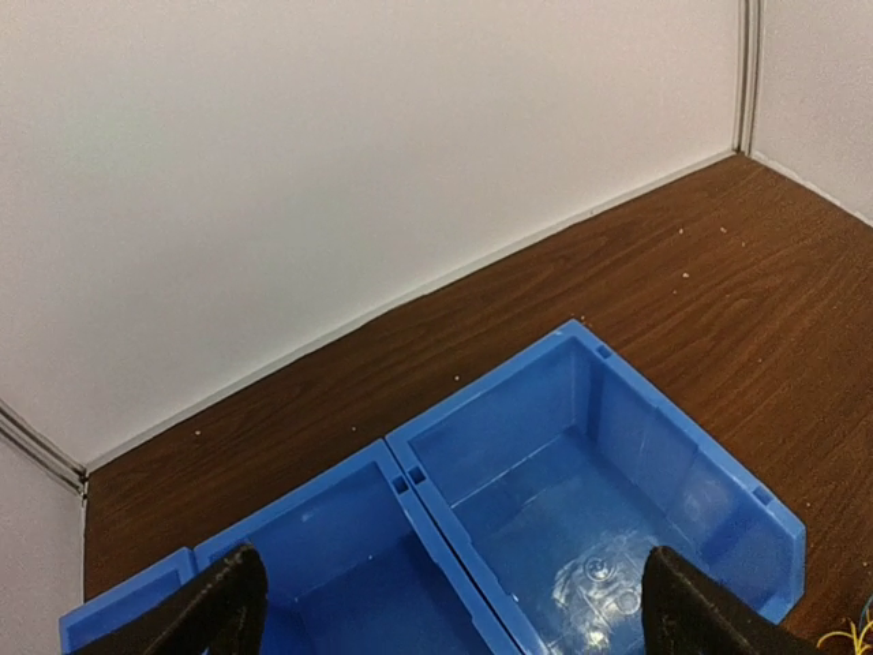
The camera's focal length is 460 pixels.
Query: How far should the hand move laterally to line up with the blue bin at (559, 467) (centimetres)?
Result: Right by 8.7 cm
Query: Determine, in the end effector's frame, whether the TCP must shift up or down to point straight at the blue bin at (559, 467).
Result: Down
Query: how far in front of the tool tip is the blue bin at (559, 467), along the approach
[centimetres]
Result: Around 21.9 cm
